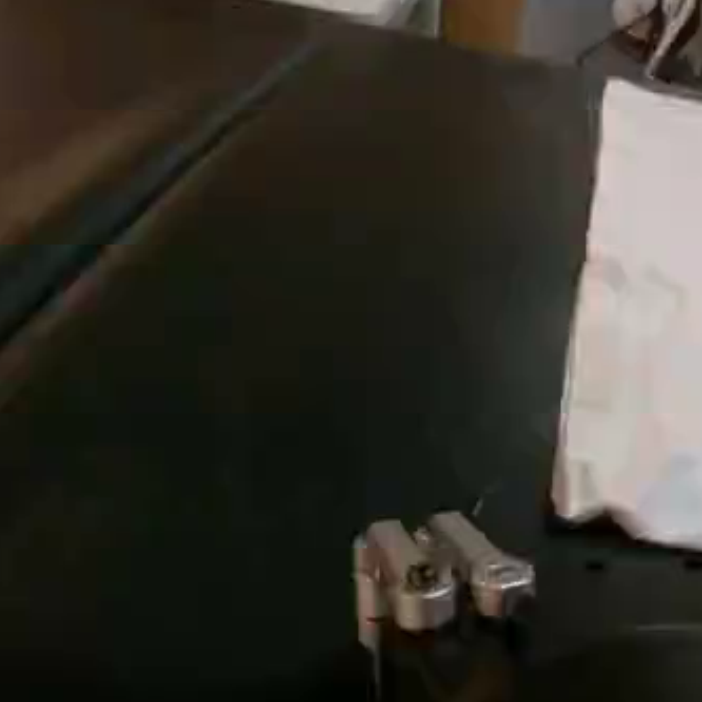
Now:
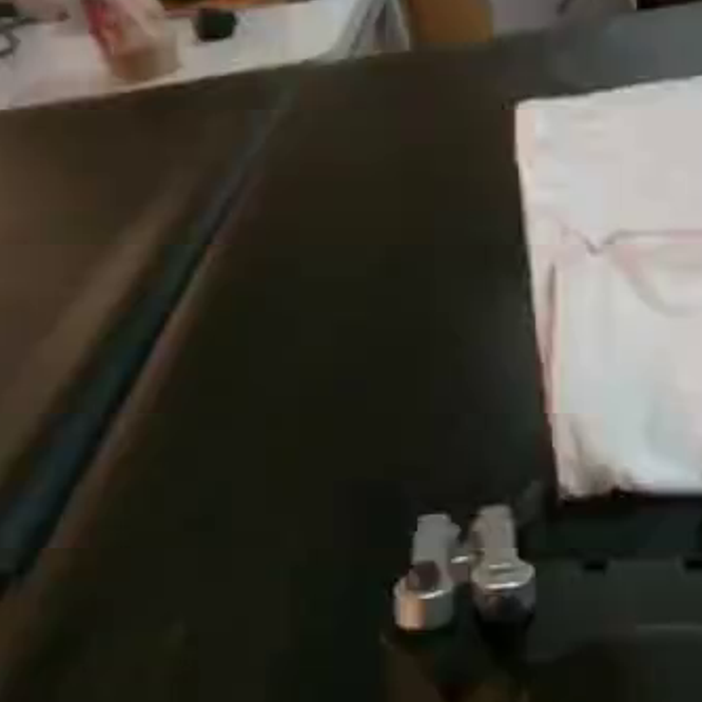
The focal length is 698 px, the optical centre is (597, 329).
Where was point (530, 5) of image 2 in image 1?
[557, 42]
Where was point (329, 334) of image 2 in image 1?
[307, 271]
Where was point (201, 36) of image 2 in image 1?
out of view
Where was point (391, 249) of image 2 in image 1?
[387, 213]
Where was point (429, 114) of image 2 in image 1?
[454, 103]
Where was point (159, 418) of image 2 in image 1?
[107, 296]
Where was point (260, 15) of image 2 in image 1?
out of view
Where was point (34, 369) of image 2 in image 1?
out of view
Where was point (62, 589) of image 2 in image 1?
out of view
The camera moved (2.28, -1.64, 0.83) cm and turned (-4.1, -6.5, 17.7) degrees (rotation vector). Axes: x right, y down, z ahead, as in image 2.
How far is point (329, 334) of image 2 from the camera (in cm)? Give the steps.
Match in image 1: (307, 271)
Lens distortion: small
With the camera's turn undone = (307, 271) rotated by (4.1, 6.5, -17.7) degrees = (383, 301)
Parallax in x = 383 - 329 = 54 px
Pixels from centre = 383 - 597 = -214 px
Depth = (focal length * move right - pixels from centre * move ahead) / parallax = (698 * 2.28 - (-214) * 0.83) / 54 = (1591.44 - (-177.62)) / 54 = 1769.06 / 54 = 32.8 cm
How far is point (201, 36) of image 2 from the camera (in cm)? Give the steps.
Match in image 1: out of view, so can't triangulate
Estimated depth ~ 74.1 cm
